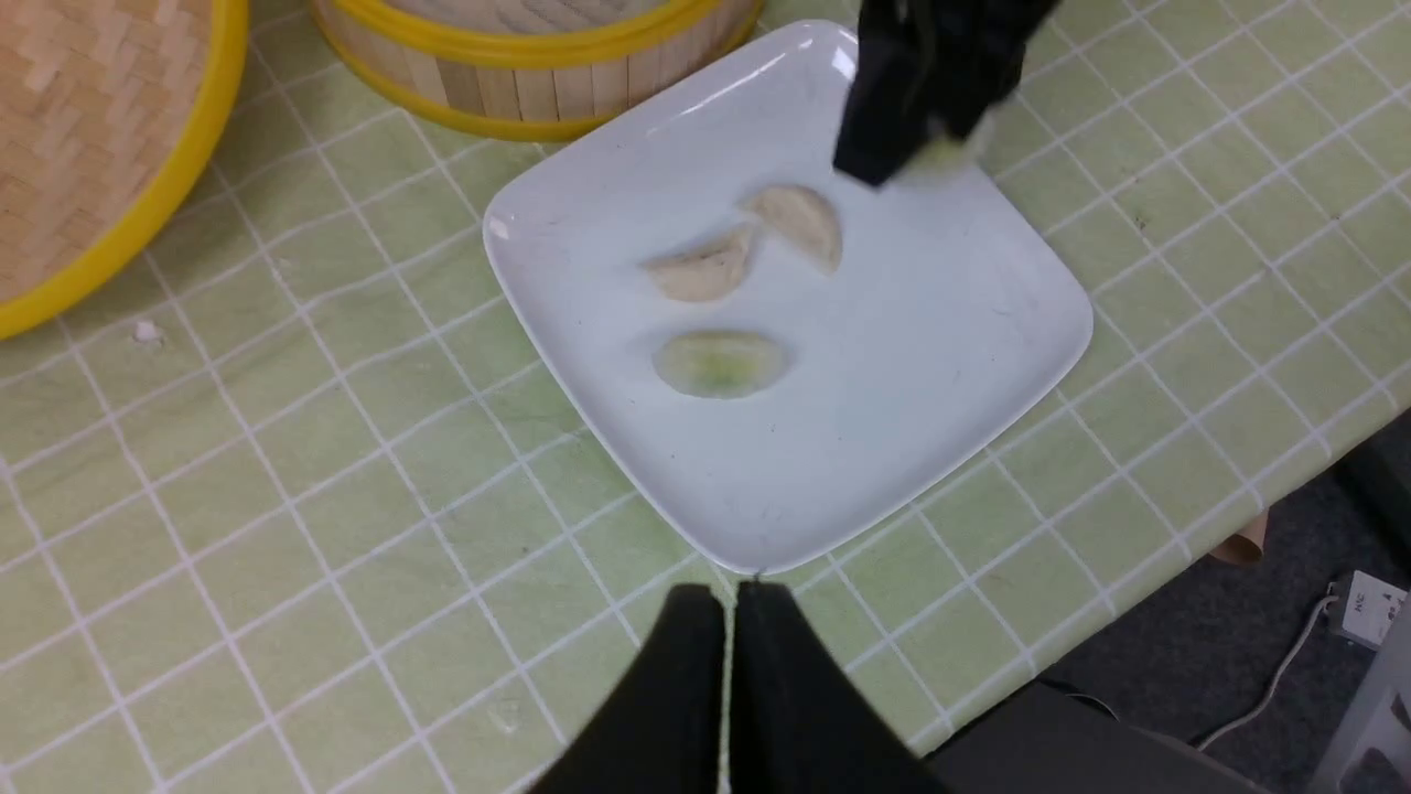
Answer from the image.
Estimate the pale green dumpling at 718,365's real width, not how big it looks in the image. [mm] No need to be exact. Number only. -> 32
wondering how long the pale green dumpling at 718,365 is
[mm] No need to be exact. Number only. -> 65
